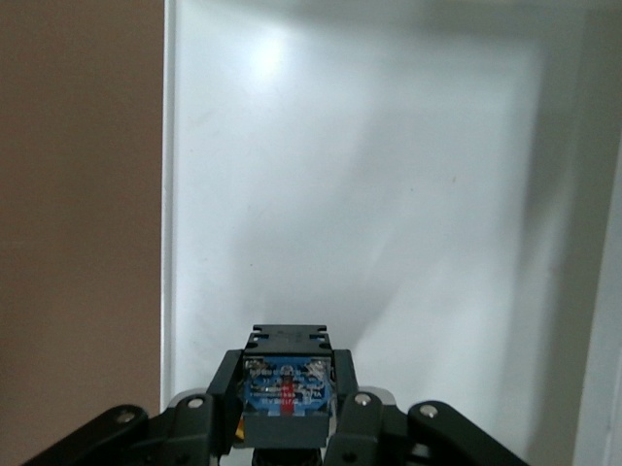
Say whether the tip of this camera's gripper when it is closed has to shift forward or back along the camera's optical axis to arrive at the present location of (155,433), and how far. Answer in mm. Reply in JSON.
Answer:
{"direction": "back", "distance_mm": 55}

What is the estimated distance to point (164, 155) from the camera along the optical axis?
0.775 ft

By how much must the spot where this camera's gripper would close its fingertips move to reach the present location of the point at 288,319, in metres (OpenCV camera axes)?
(-0.006, -0.004, 0.083)

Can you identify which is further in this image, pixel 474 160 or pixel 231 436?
pixel 474 160

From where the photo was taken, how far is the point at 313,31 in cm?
22.9

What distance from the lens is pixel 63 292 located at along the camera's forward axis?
0.830 ft

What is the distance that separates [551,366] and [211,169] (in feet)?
0.861

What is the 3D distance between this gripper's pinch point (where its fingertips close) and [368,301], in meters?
0.097

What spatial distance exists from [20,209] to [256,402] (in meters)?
0.218

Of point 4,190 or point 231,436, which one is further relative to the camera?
point 4,190

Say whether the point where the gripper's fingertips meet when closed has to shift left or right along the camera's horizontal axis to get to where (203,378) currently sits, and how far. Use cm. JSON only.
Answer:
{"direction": "left", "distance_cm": 6.3}

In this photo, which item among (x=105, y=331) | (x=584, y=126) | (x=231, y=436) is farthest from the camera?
(x=105, y=331)

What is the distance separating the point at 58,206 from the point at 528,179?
30.6 cm

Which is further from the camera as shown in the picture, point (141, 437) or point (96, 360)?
point (96, 360)

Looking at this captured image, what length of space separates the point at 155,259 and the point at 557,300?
0.881ft

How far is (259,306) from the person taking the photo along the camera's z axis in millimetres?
247

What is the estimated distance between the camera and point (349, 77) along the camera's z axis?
232mm

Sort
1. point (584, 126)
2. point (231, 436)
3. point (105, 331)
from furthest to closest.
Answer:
point (105, 331)
point (584, 126)
point (231, 436)

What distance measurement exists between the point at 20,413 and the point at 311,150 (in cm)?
27.3

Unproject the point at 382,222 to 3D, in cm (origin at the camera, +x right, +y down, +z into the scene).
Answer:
(4.4, -0.8, 24.1)

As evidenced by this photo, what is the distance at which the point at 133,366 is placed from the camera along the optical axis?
0.259 m

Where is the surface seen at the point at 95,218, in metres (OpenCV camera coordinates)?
(-0.144, -0.010, 0.247)

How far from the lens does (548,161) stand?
0.781ft

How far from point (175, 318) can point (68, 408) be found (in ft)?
0.350

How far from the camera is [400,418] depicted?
4.49 inches

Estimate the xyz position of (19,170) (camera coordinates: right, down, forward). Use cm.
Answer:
(-19.2, -4.2, 24.4)

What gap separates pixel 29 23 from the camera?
23.6 centimetres
